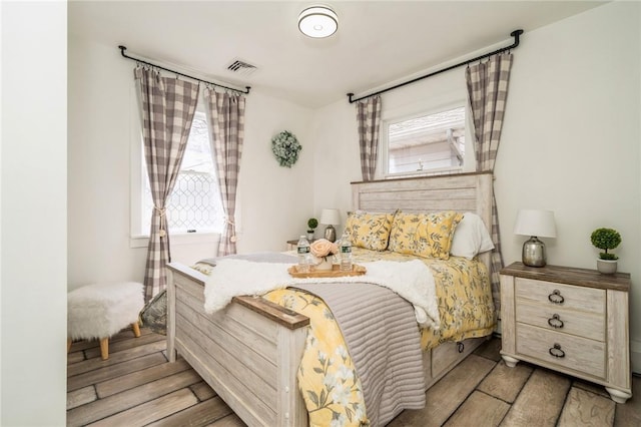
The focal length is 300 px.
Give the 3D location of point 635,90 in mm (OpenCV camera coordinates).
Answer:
(2182, -850, 2045)

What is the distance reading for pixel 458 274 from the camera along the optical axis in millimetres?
2104

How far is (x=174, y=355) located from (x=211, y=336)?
700 millimetres

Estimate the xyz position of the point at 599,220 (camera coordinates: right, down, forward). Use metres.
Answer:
(2.06, 0.05, 2.18)

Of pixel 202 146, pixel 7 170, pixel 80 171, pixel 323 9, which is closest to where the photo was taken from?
pixel 7 170

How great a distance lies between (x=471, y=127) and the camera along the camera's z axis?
2.85 m

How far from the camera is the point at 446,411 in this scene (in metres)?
1.62

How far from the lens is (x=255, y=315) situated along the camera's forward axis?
1.34 meters

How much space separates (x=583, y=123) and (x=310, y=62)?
238 centimetres

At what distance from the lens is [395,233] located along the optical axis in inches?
107

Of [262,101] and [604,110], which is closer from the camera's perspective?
[604,110]

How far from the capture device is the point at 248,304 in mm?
1343

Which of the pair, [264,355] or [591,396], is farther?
[591,396]

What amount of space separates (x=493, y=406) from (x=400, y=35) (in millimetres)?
2765

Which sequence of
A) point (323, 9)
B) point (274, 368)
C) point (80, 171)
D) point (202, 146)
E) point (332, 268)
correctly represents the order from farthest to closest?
1. point (202, 146)
2. point (80, 171)
3. point (323, 9)
4. point (332, 268)
5. point (274, 368)

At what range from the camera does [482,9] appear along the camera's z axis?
86.7 inches

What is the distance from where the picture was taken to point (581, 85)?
226cm

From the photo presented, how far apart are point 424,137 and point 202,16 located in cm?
238

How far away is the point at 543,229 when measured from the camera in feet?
7.00

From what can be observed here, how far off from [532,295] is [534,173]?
1047mm

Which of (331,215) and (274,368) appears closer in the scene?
(274,368)

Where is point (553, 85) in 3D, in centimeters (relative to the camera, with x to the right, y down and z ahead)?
(188, -103, 238)

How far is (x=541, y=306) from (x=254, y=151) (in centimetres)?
325
